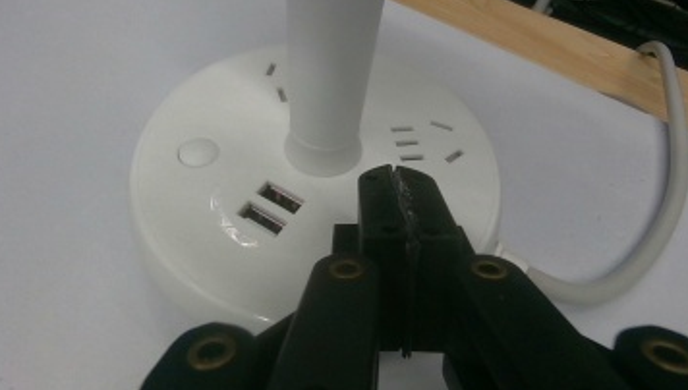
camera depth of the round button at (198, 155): 5 inches
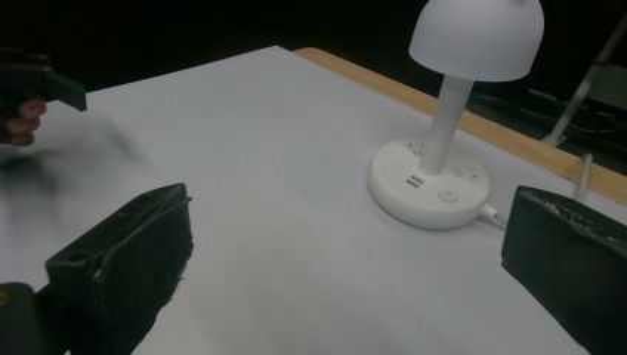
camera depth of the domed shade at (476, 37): 8 inches
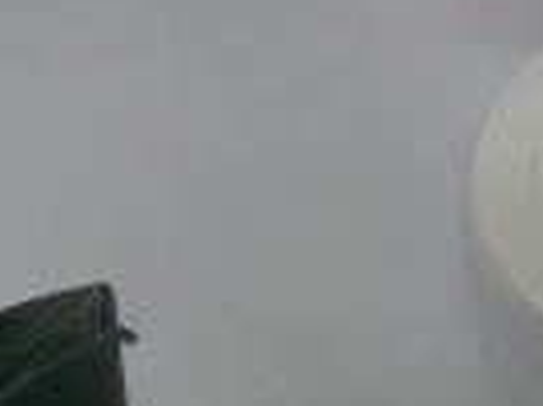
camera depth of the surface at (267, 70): 11 inches
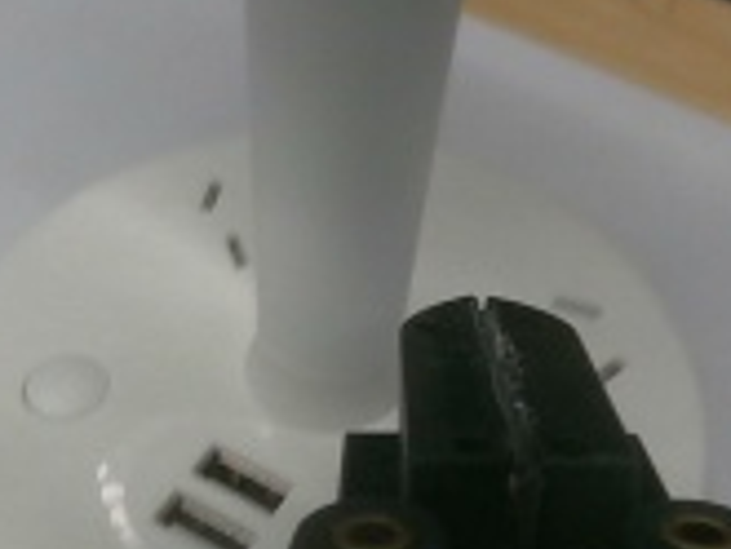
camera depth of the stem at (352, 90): 4 inches
